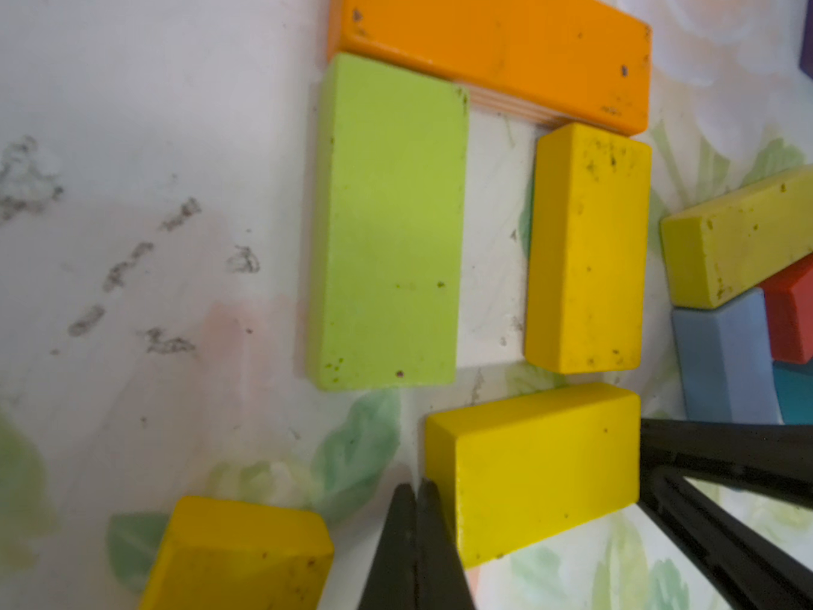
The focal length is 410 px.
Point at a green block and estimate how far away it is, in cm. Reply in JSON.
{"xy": [394, 115], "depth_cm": 8.1}
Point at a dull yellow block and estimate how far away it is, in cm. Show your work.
Pixel: (591, 180)
Edge pixels: (531, 246), (646, 252)
Size in the image = sqrt((646 - 531)^2 + (252 - 246)^2) = 115 px
Real size: about 3.2 cm
Distance from the camera = focal length * real size / size in the image = 410 * 3.2 / 115 = 11.4 cm
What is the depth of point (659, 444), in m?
0.124
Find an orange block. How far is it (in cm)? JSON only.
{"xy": [438, 8], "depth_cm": 8.5}
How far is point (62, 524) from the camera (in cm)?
7.2
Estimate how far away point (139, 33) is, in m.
0.075
